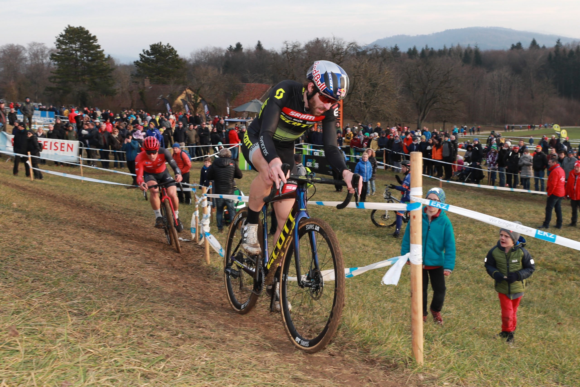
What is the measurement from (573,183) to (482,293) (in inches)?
319

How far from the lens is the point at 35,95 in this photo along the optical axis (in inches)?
2753

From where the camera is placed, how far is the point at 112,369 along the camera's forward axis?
309cm

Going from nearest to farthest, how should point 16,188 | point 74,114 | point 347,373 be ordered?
point 347,373, point 16,188, point 74,114

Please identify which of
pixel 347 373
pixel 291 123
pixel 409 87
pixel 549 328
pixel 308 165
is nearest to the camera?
pixel 347 373

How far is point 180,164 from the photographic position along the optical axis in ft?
51.9

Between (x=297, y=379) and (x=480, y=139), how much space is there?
166ft

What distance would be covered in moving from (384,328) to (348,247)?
6918mm

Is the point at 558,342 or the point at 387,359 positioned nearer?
the point at 387,359

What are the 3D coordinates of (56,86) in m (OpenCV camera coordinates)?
(-35.14, -16.10, 68.81)

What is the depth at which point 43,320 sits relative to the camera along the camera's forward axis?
373 cm

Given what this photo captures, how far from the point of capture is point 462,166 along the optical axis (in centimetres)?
2227

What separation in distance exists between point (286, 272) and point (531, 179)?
2000cm

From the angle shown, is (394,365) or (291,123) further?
(291,123)

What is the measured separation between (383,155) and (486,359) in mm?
22556

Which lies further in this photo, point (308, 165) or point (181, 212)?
point (308, 165)

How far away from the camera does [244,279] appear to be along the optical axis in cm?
616

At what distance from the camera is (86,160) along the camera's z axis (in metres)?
23.9

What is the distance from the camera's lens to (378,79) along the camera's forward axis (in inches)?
2012

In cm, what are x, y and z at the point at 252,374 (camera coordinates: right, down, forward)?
(-27, 133, 337)

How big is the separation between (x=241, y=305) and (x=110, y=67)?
7308cm

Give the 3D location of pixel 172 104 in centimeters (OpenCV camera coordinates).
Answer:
(-1878, -1414, 7294)

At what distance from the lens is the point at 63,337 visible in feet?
11.4
